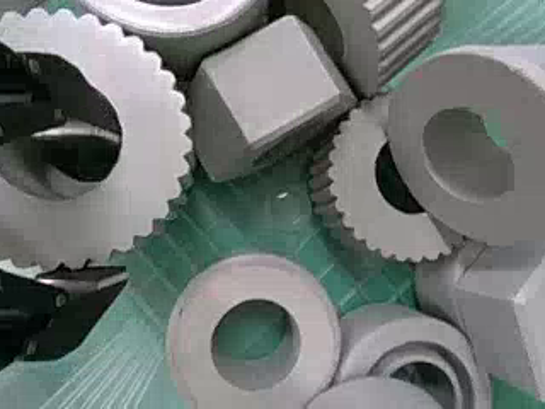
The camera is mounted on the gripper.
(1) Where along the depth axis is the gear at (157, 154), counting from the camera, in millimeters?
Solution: I'd estimate 144 millimetres.
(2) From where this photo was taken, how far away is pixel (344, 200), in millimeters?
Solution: 215 millimetres.
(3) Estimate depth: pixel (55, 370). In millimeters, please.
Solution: 245 millimetres, roughly.
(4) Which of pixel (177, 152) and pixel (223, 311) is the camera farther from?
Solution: pixel (223, 311)
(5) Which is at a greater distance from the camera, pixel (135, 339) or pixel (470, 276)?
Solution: pixel (135, 339)
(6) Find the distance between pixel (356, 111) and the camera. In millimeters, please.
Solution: 219 millimetres or so.
